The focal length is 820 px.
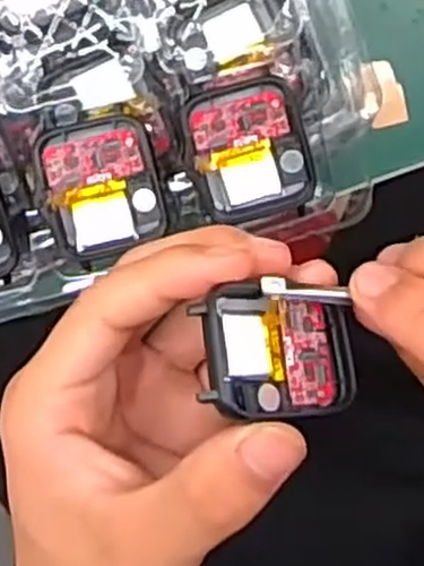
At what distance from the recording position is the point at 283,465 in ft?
0.691

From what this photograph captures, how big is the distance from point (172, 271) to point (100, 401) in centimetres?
5.0

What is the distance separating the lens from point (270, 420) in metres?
0.210

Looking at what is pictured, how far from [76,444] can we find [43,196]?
0.077 m

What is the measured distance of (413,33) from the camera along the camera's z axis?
1.046 ft

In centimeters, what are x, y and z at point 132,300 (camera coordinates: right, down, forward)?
(-2.1, 0.5, 22.3)

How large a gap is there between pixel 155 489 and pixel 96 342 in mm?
43

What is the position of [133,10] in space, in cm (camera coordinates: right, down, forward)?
(-2.4, -8.5, 25.1)

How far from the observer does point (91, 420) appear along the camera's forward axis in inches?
9.56

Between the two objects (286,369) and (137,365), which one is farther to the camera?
(137,365)

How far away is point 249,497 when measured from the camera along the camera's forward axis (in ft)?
0.701

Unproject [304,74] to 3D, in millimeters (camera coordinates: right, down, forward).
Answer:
(30, -68, 262)

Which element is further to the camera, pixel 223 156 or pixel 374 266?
pixel 223 156

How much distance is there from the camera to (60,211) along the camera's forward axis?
26.2cm

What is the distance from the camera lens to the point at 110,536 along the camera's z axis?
0.750 ft

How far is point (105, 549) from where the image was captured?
0.230 m

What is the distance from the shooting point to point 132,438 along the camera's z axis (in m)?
0.268

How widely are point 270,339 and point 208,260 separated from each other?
0.028 metres

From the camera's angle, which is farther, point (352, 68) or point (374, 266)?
point (352, 68)

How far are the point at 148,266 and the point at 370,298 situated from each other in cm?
6.0

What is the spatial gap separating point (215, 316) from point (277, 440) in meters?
0.035
